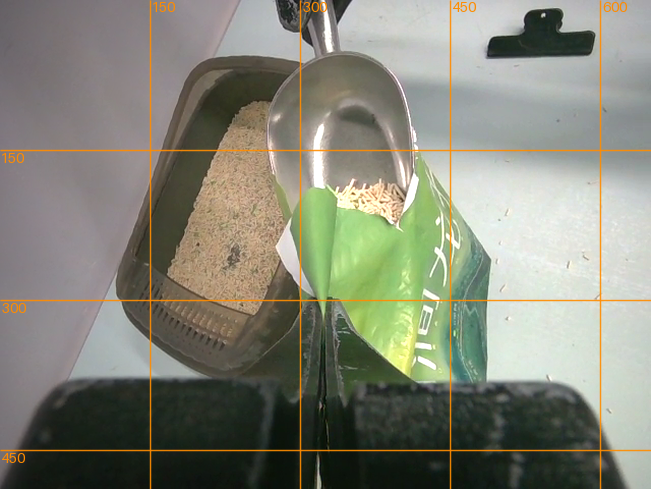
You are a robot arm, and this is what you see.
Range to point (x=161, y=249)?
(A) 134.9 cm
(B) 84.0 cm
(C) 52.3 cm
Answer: C
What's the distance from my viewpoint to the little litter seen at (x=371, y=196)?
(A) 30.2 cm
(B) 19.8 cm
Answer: B
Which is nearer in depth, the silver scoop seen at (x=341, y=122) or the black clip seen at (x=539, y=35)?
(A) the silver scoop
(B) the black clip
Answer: A
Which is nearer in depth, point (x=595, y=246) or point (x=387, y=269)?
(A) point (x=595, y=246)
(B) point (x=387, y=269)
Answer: B
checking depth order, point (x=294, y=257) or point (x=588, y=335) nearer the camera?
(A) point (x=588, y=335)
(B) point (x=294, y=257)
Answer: B
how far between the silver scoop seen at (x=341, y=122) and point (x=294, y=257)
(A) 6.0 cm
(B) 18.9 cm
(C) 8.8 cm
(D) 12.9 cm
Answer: C
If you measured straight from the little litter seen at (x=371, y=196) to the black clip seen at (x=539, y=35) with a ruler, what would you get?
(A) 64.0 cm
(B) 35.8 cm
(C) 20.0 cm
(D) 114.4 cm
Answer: B
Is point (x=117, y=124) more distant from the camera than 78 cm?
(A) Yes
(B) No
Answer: B
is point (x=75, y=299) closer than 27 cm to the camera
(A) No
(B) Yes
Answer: A
